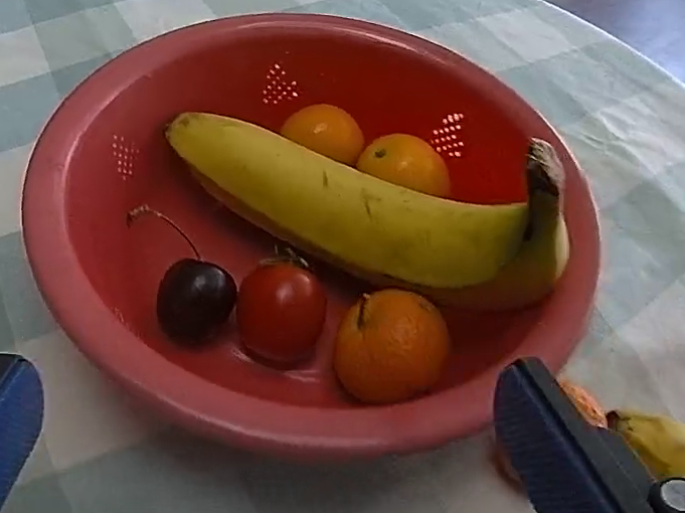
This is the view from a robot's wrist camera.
The tomato: how wide?
1) 3cm 2) 2cm 3) 6cm
1
At what distance from the camera does the tomato appear?
1) 20cm 2) 41cm
1
What's the distance to the red bowl from the camera position?
1) 21cm 2) 11cm
1
